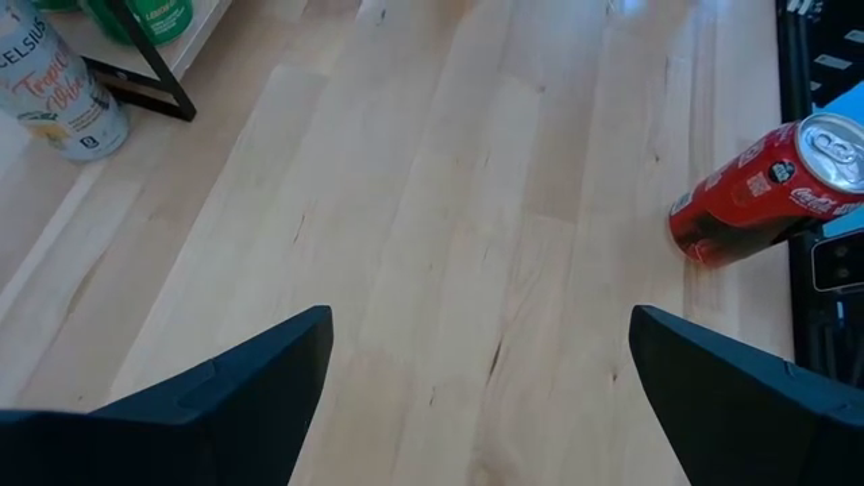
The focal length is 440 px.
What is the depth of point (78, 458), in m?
0.041
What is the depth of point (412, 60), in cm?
39.4
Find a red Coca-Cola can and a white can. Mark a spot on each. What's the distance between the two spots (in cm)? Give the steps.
Red Coca-Cola can: at (787, 186), depth ≈ 25.7 cm
White can: at (56, 99), depth ≈ 27.1 cm
Gap across the image ≈ 45.1 cm
Depth gap = 27.1 − 25.7 = 1.4 cm
Distance = √(gap across the image² + depth gap²) = √(45.1² + 1.4²) = 45.1 cm
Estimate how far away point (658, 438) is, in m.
0.304
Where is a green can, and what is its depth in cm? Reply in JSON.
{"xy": [159, 26], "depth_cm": 29.4}
